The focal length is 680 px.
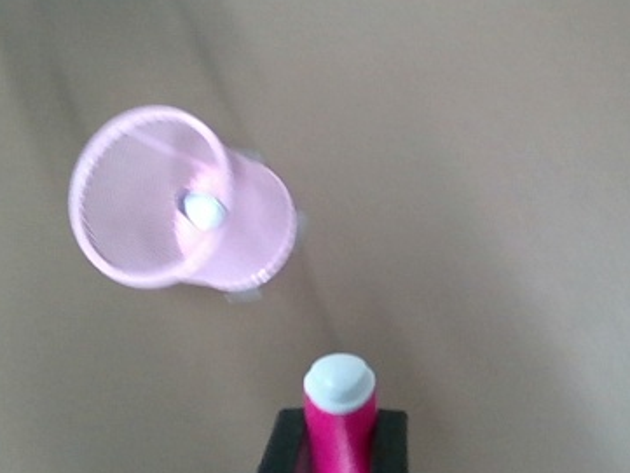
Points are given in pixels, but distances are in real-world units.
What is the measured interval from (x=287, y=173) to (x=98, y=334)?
6.30 inches

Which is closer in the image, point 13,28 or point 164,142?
point 164,142

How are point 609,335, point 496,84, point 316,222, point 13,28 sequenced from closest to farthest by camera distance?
point 609,335 → point 496,84 → point 316,222 → point 13,28

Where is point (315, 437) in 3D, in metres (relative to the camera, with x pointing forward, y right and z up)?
(0.148, 0.000, -0.043)

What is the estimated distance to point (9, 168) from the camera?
1.614 feet

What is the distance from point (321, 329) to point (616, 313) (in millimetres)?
168

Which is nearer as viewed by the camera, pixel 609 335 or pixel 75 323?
pixel 609 335

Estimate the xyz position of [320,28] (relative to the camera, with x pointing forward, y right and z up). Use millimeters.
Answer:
(430, 4, 133)

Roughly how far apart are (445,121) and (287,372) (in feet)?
0.581

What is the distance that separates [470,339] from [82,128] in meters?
0.296

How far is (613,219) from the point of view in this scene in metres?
0.359

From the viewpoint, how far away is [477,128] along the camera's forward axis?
390mm

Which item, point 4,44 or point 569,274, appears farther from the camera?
point 4,44

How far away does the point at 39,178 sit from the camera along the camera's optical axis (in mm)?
483

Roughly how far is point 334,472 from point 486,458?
24.7 cm

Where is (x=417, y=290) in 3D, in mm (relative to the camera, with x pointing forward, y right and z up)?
(390, 60, -31)

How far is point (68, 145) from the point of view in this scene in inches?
18.85

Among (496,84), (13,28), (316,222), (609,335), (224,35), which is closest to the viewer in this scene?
(609,335)

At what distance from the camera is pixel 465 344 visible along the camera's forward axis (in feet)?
1.239

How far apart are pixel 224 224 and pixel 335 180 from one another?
10.1 cm

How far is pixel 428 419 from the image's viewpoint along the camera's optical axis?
37.9cm

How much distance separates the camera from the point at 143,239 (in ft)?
1.245

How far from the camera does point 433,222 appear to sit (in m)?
0.391
